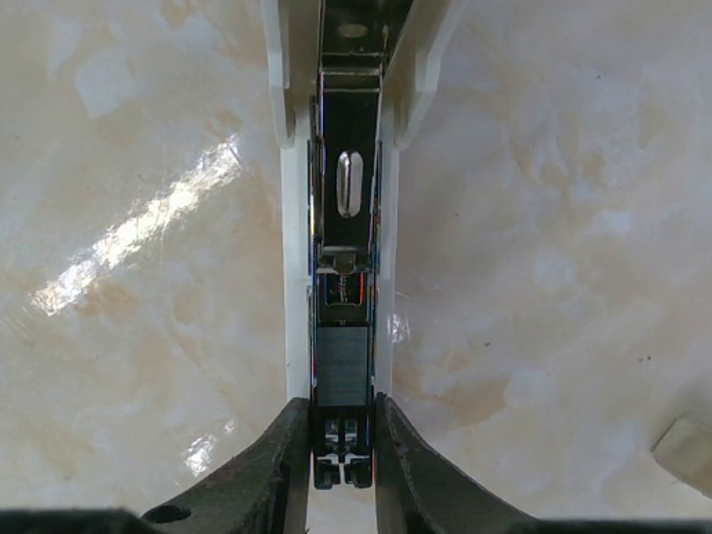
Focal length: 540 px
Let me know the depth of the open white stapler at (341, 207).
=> 4.4 inches
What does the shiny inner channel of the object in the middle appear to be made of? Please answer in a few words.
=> It appears to be metal.
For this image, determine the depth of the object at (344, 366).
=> 5.2 inches
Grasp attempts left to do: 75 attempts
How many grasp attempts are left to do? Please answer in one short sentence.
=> There are 75 grasp attempts left to do.
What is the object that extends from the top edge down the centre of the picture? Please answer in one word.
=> Stapler
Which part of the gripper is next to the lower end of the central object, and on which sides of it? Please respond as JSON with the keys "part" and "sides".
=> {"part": "black fingers", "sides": ["left", "right"]}
